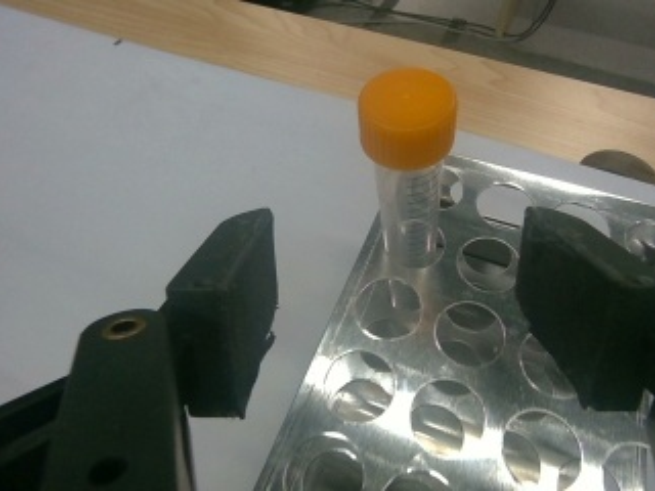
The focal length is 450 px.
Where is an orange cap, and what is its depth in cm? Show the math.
Position in the image: (406, 101)
Endpoints: (407, 68), (407, 168)
Span in the image = 168 − 68 = 100 px
True span ≈ 2.2 cm
Depth = focal length × true span / span in the image = 450 × 2.2 / 100 = 9.9 cm
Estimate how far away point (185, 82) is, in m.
0.293
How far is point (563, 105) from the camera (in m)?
0.306
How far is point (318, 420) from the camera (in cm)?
11.2
